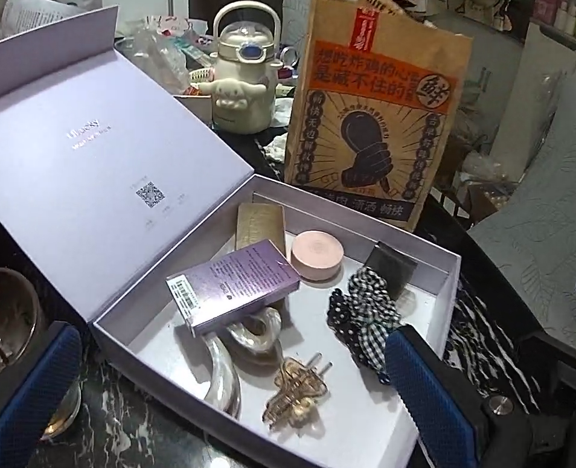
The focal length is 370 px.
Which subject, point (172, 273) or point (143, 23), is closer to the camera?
point (172, 273)

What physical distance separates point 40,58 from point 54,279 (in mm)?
216

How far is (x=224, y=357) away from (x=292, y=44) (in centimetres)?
79.0

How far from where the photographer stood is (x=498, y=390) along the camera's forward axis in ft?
0.91

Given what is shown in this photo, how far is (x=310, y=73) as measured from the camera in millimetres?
295

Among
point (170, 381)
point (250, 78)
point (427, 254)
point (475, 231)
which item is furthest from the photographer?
point (475, 231)

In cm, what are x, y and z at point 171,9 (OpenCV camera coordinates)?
(-28.8, -59.6, 81.5)

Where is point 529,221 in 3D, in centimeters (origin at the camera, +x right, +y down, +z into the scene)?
(57.0, -2.1, 73.6)

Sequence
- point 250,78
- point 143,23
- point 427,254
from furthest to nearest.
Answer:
point 143,23, point 250,78, point 427,254

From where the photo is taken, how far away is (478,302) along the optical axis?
353 millimetres

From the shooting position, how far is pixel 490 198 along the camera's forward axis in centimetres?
141.1

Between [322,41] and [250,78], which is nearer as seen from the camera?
[322,41]

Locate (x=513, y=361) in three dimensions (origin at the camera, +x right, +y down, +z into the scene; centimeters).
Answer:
(22.6, 12.4, 30.1)

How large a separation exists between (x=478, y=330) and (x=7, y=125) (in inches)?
18.63

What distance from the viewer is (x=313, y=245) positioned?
1.147 feet

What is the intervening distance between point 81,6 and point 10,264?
1.271 ft

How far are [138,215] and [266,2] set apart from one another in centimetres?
330.6

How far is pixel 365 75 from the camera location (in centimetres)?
29.7

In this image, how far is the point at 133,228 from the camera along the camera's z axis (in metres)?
0.27

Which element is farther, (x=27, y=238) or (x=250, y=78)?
(x=250, y=78)

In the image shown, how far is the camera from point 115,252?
0.25 meters

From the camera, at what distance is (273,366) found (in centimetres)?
27.6

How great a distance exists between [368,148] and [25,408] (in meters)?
0.34
